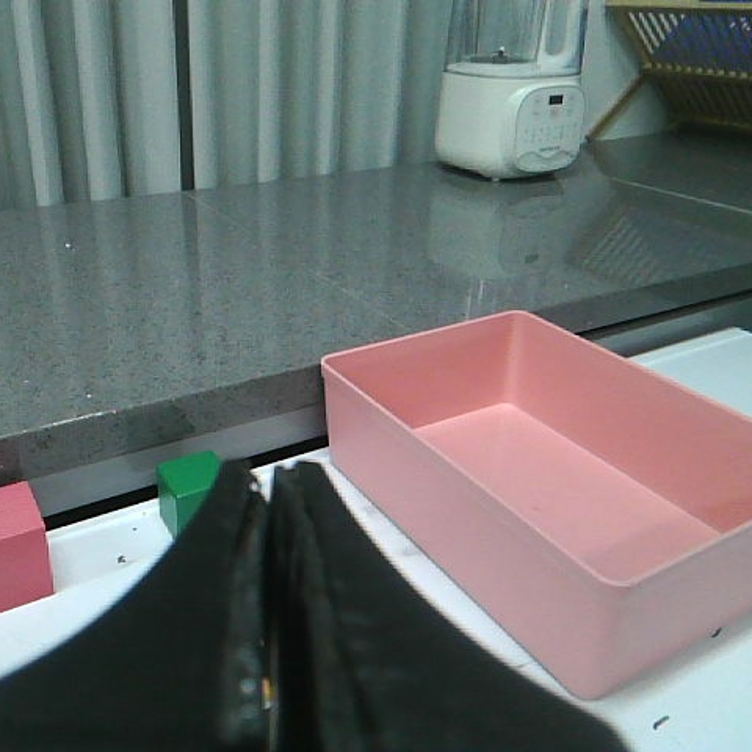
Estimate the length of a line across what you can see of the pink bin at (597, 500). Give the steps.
Physical size: about 32.0 cm
Opposite edges: (433, 330), (734, 619)
Size in pixels = sqrt((734 - 433)^2 + (619 - 330)^2) = 417 px
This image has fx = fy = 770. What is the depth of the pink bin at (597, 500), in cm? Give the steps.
Depth = focal length * physical size / size in pixels = 770 * 32.0 / 417 = 59.1 cm
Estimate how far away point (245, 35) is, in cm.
121.8
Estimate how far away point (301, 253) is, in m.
0.962
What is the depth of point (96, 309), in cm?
78.7
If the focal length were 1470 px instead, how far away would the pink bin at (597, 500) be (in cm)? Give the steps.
Depth = focal length * physical size / size in pixels = 1470 * 32.0 / 417 = 112.8 cm
